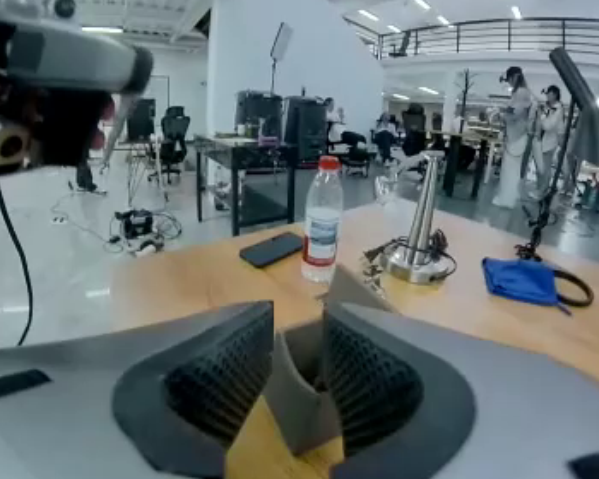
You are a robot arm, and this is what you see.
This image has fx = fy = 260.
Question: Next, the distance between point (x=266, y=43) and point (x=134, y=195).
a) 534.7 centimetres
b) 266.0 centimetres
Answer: b

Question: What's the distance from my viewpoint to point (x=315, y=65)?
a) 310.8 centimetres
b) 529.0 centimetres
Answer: a

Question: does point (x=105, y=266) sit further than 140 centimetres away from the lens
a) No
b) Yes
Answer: b

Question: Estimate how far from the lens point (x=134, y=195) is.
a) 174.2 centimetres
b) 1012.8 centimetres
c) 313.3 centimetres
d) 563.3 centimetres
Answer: c

